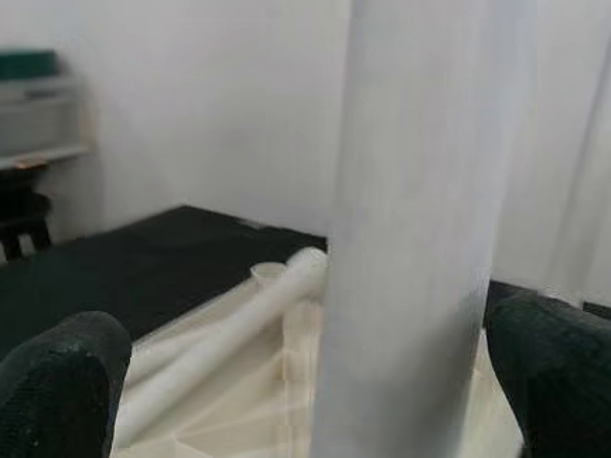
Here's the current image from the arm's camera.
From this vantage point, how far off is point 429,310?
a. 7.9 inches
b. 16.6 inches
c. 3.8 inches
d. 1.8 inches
c. 3.8 inches
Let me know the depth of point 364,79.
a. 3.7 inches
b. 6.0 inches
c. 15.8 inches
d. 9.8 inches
a. 3.7 inches
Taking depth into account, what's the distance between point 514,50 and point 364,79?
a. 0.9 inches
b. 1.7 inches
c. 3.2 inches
a. 0.9 inches
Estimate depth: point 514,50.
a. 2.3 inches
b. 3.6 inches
b. 3.6 inches
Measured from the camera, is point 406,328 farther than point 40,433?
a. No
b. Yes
b. Yes
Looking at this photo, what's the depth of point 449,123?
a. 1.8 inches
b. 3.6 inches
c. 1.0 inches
b. 3.6 inches
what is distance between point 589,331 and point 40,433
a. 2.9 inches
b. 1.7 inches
a. 2.9 inches
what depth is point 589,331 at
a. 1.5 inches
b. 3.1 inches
b. 3.1 inches
